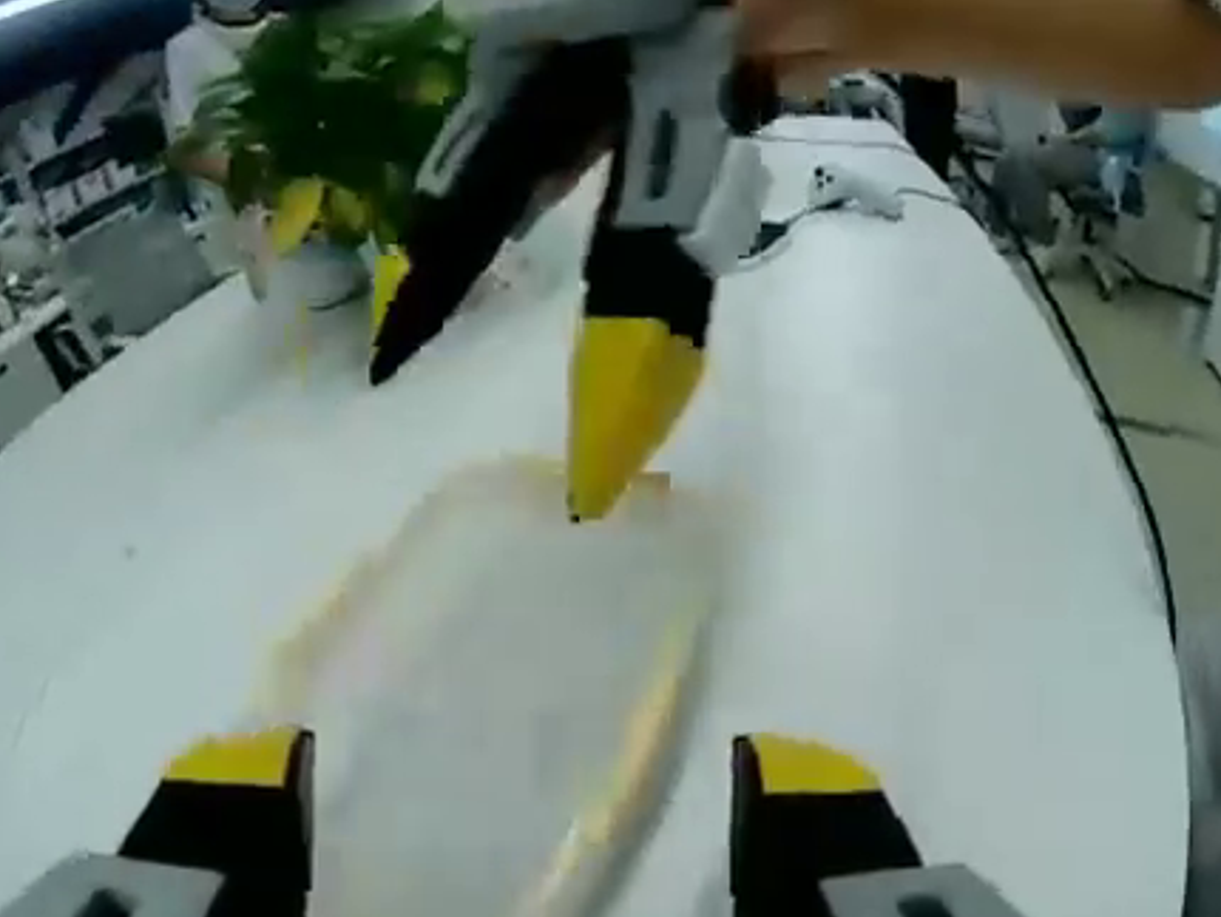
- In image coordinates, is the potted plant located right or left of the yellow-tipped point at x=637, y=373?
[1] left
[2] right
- 1
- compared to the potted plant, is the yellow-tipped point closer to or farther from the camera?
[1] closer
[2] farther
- 1
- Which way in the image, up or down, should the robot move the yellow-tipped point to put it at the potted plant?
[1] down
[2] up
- 2
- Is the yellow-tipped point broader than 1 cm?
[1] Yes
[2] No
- 1
